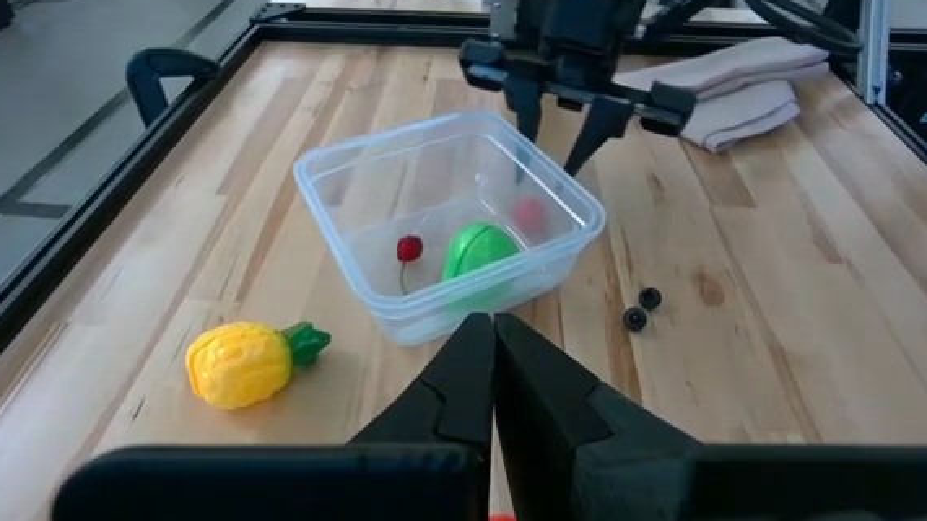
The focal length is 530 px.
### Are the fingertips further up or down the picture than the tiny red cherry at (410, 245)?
The fingertips are further down in the picture.

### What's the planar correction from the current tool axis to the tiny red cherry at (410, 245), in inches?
The sideways and vertical offset from the gripper's axis to the tiny red cherry at (410, 245) is 1.7 in left and 2.9 in down.

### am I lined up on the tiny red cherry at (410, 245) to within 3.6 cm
no

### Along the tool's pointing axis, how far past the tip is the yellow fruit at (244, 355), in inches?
The remaining forward travel before the fingers are even with the yellow fruit at (244, 355) is 6.1 in.

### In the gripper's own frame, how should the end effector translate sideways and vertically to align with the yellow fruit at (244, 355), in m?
Aligning the claw with the yellow fruit at (244, 355) in the gripper's own frame takes 0.126 m left and 0.099 m down.

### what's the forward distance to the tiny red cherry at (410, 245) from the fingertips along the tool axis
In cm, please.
The axial distance from the jaws to the tiny red cherry at (410, 245) is 26.8 cm.

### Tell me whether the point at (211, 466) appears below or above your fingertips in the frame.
The point at (211, 466) appears below the fingertips in the frame.

